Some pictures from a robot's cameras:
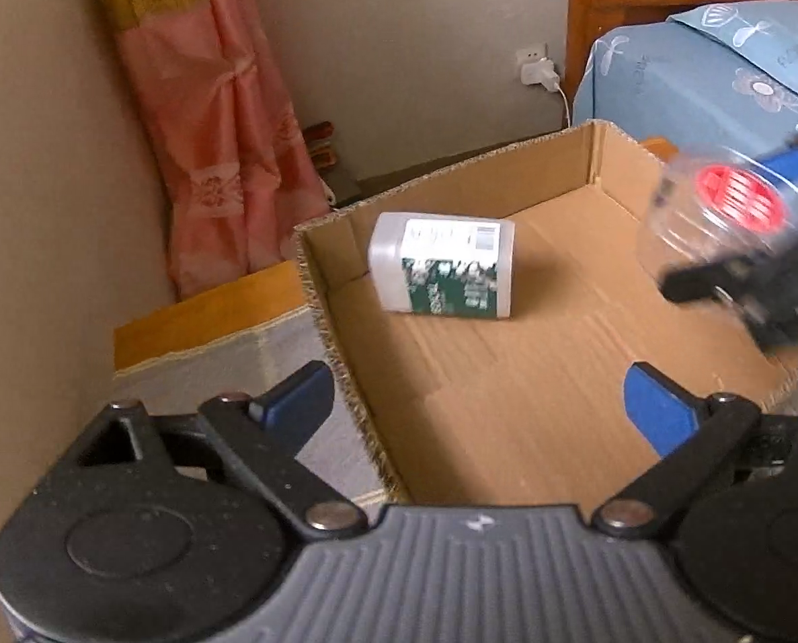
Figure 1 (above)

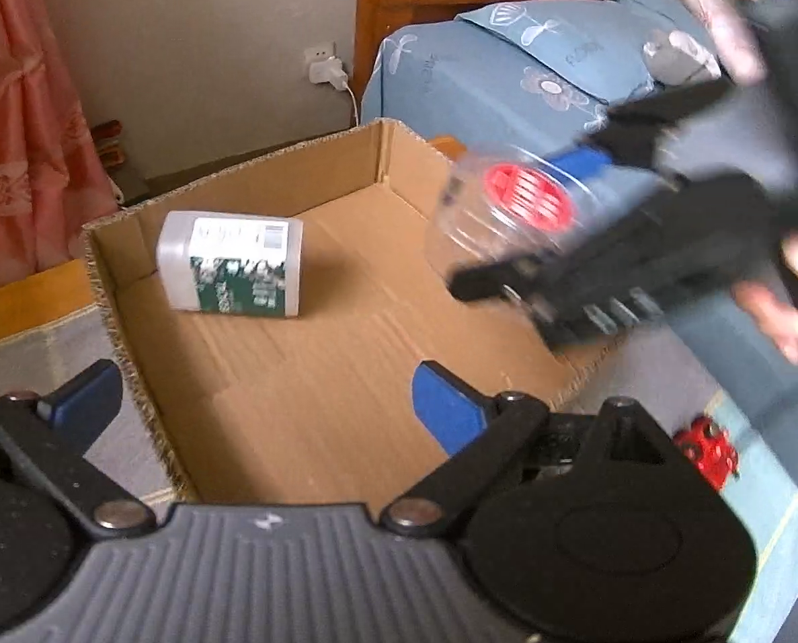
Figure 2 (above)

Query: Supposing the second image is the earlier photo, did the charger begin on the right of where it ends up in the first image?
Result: No.
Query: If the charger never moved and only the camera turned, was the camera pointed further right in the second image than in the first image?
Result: Yes.
